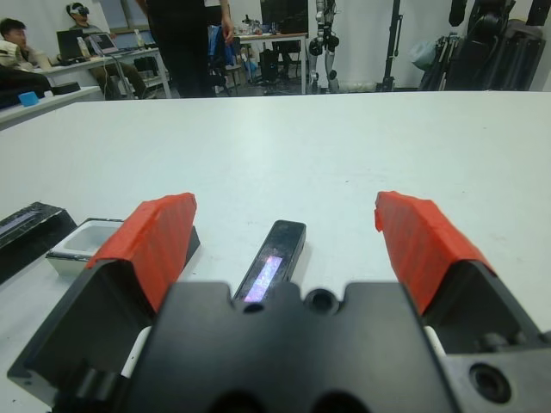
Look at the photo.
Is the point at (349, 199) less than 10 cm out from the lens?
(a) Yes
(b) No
(b) No
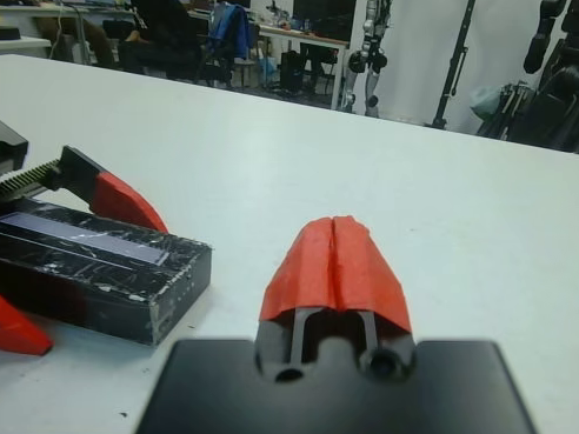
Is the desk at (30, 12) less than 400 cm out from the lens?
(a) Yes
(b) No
(a) Yes
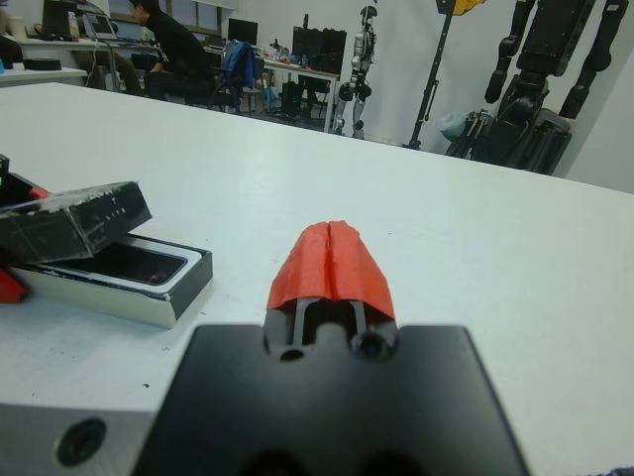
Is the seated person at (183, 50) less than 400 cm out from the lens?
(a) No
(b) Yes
(b) Yes
